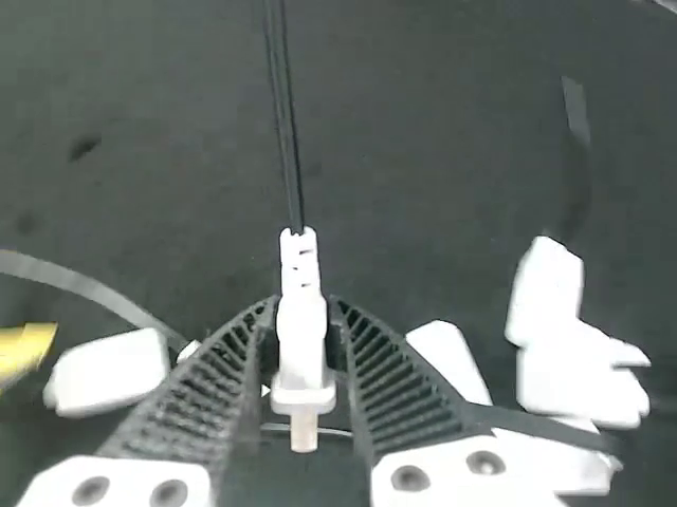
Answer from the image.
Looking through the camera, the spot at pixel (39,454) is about 24.5 centimeters away.
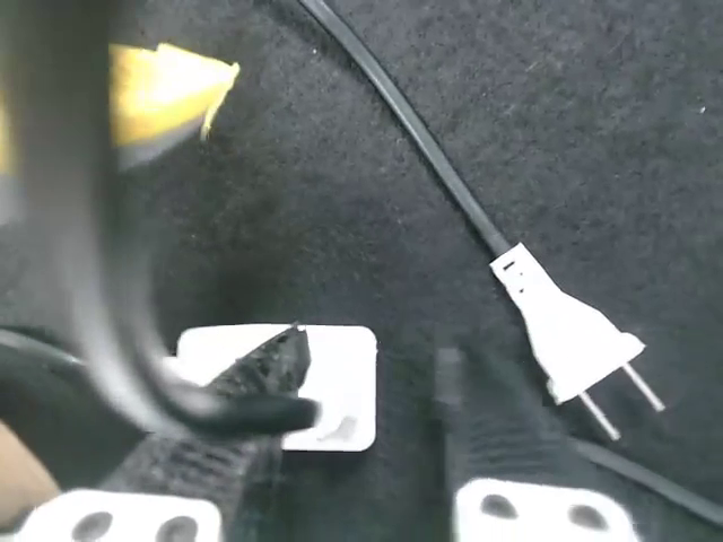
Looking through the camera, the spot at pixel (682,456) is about 13.5 centimeters away.
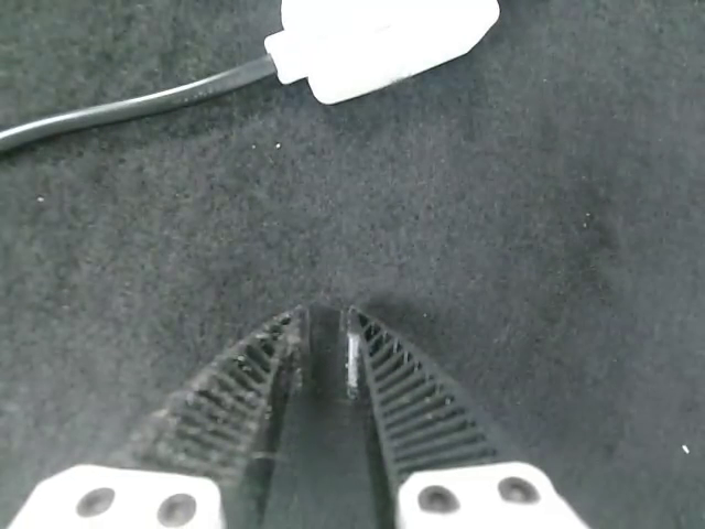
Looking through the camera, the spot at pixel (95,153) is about 12.7 centimeters away.
